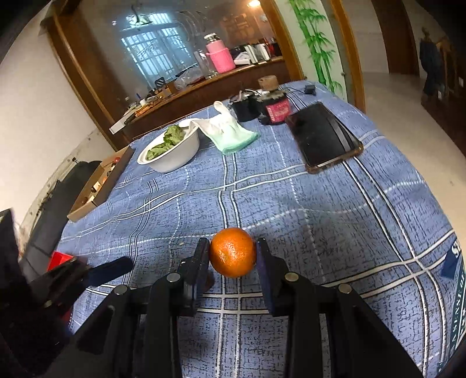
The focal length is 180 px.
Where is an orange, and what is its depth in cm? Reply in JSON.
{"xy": [233, 252], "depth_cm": 10.8}
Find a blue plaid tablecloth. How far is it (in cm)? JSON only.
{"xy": [291, 203], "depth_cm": 17.8}
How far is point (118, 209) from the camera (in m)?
0.337
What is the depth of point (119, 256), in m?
0.236
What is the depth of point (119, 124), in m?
0.935
